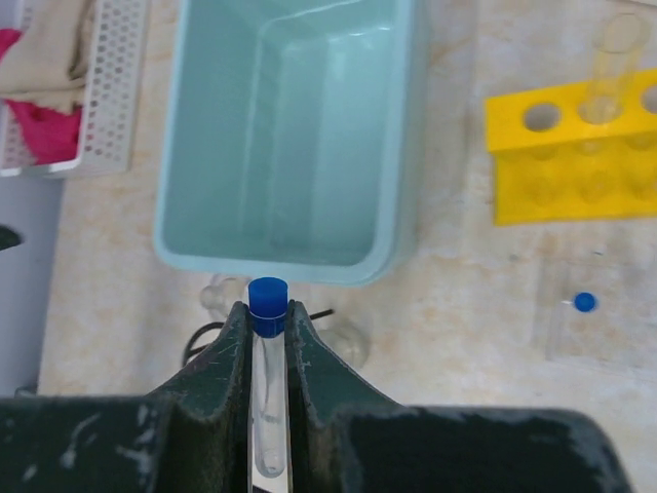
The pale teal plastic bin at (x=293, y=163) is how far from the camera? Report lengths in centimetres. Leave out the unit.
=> 48.7
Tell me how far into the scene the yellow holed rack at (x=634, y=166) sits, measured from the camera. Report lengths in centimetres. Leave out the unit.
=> 32.3
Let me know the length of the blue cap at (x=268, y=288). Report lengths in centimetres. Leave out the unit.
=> 1.8
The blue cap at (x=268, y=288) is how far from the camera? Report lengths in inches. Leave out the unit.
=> 5.3
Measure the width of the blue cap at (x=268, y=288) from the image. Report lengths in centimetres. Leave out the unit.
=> 1.1
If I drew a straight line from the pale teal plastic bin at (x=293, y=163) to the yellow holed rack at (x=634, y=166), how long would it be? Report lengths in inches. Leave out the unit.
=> 11.8
